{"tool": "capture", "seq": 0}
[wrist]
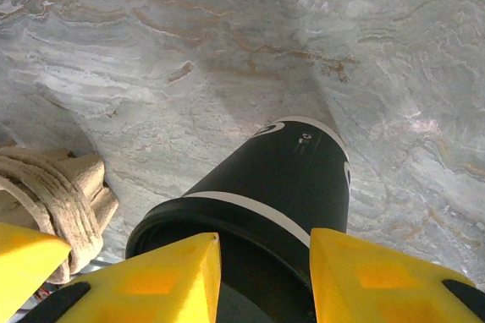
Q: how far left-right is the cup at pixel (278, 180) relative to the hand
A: Right 6 mm
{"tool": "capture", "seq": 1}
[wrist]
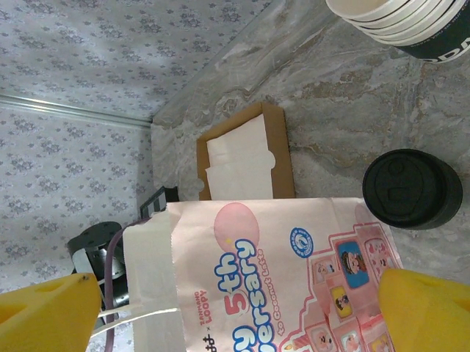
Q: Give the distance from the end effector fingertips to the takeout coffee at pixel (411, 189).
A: 277 mm
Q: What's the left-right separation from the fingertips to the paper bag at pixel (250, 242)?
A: Right 11 mm
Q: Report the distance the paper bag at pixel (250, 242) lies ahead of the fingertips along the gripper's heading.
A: 116 mm
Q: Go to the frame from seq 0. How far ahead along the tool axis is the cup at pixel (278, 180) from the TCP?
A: 41 mm
